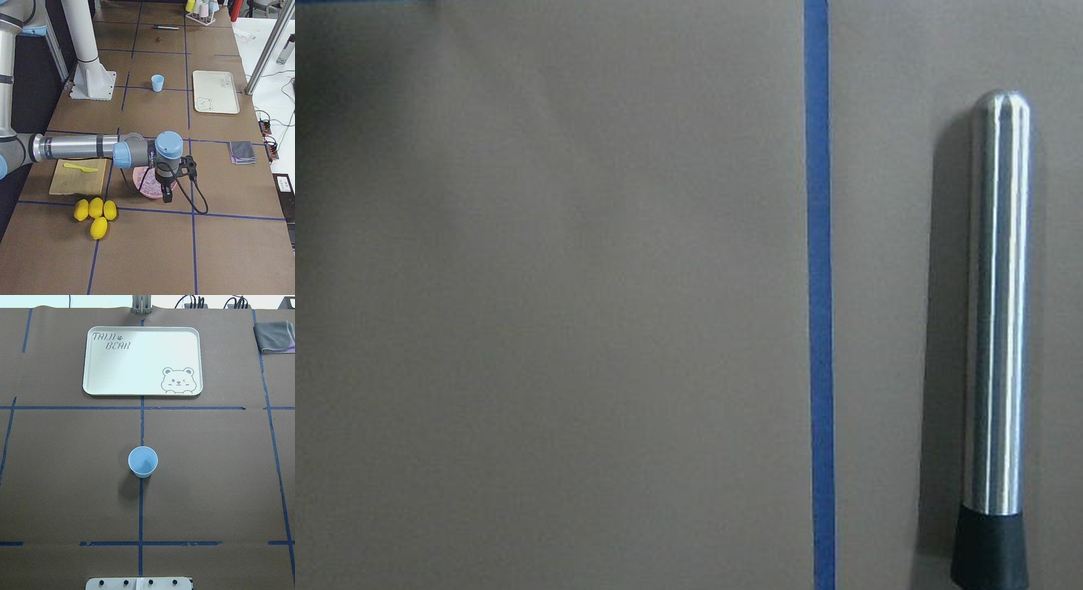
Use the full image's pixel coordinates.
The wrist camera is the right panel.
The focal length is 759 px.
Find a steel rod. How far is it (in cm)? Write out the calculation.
Position in the image: (998, 341)
Endpoints: (966, 344), (1026, 345)
Size in pixels = sqrt((1026 - 966)^2 + (345 - 344)^2) = 60 px
Actual size: about 2.4 cm
Depth = focal length * actual size / size in pixels = 759 * 2.4 / 60 = 30.4 cm
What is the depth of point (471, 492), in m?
0.336
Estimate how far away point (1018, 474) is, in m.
0.320
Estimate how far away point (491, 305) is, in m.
0.327
